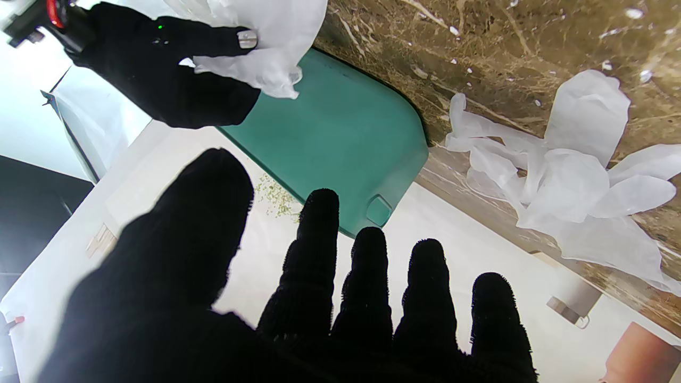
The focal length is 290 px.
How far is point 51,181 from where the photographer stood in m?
2.687

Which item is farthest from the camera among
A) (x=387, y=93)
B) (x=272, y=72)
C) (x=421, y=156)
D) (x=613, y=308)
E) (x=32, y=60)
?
(x=32, y=60)

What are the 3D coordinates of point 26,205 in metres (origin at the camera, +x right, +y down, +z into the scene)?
(-2.708, 0.080, 2.430)

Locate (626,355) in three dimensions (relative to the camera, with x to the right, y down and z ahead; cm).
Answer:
(42.7, 24.1, 43.0)

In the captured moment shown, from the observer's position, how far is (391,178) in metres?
0.317

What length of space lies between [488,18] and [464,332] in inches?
20.31

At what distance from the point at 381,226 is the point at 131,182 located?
93.1 cm

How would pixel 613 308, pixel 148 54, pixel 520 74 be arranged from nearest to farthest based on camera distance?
pixel 520 74
pixel 148 54
pixel 613 308

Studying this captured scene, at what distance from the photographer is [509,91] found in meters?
0.189

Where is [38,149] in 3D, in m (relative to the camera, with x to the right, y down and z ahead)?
(-2.689, -0.412, 2.502)

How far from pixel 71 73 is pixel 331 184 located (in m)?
3.128

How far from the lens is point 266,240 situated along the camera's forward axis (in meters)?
0.735

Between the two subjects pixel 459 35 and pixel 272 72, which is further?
pixel 272 72

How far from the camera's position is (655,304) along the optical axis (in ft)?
1.058

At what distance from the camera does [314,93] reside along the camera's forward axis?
12.31 inches

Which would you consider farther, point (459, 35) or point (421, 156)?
point (421, 156)

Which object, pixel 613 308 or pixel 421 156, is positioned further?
pixel 613 308

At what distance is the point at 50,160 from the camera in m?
2.633

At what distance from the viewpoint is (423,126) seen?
0.331 meters

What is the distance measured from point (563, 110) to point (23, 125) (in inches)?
138.19

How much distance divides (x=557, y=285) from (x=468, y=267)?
0.142m

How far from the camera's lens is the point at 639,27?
0.108 metres

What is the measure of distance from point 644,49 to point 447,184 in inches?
14.87
